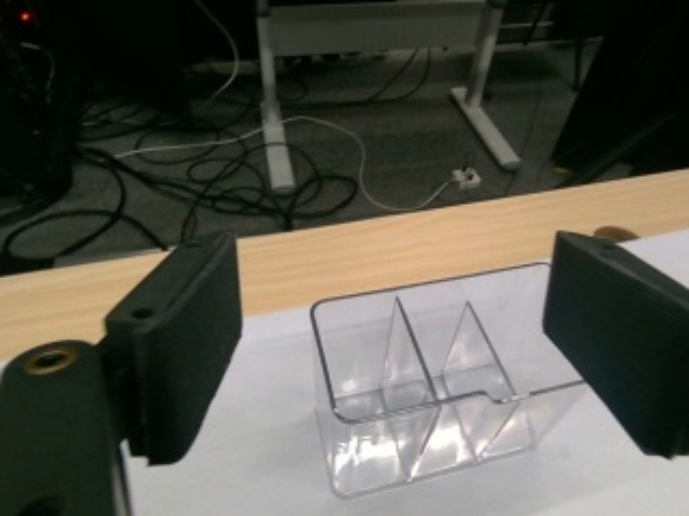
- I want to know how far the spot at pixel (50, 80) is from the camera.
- Depth: 146.8 centimetres.
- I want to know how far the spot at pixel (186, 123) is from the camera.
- Approximately 157.8 centimetres.
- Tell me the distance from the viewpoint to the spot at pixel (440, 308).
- Roughly 24.3 centimetres from the viewpoint.
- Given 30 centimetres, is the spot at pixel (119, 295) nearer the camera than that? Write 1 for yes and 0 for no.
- 0
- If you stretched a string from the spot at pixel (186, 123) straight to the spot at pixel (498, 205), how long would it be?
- My estimate is 137.4 centimetres.
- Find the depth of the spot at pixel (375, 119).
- Approximately 164.3 centimetres.
